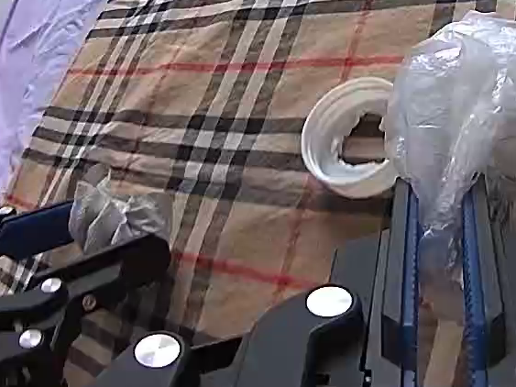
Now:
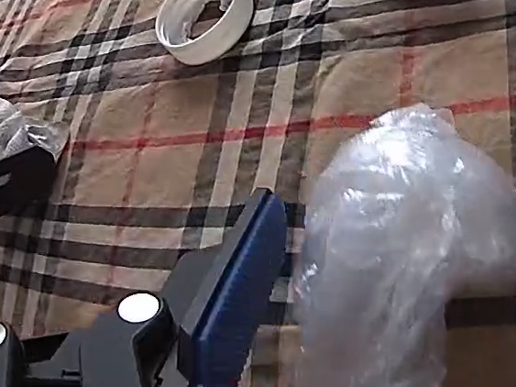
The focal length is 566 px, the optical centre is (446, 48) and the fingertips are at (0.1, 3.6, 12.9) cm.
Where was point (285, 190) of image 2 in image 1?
[466, 383]
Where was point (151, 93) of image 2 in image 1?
[295, 221]
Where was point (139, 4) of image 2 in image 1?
[273, 92]
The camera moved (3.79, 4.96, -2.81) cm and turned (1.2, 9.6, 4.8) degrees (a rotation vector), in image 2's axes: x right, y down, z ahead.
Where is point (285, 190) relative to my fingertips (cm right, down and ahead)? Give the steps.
Match in image 1: (466, 383)
Lens distortion: too large to triangulate
Estimated depth ≈ 15.7 cm
Right of the camera ≈ -4.7 cm
Down from the camera ≈ 4.1 cm
From the fingertips = (right, down, depth) - fingertips = (-4.7, 4.1, 15.7) - (0.1, 3.6, 12.9) = (-4.8, 0.5, 2.8) cm
If I closed now, would that point be between the fingertips? no
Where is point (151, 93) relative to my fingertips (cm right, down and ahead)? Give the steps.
Match in image 1: (295, 221)
Lens distortion: large, but it mostly cancels out here
Corrected for the turn = (295, 221) rotated by (-1.2, -9.6, -4.8) degrees = (203, 262)
Disparity in y = 262 - 93 = 169 px
Pixels from centre = 262 - 48 = 214 px
Depth = (focal length * move down - pixels from centre * move ahead) / disparity = (566 * 4.96 - 214 * (-2.81)) / 169 = (2807.36 - (-601.34)) / 169 = 3408.7 / 169 = 20.2 cm
Right of the camera ≈ -11.7 cm
Down from the camera ≈ 1.7 cm
From the fingertips = (right, down, depth) - fingertips = (-11.7, 1.7, 20.2) - (0.1, 3.6, 12.9) = (-11.8, -1.9, 7.3) cm
If I closed now, would that point be between the fingertips? no
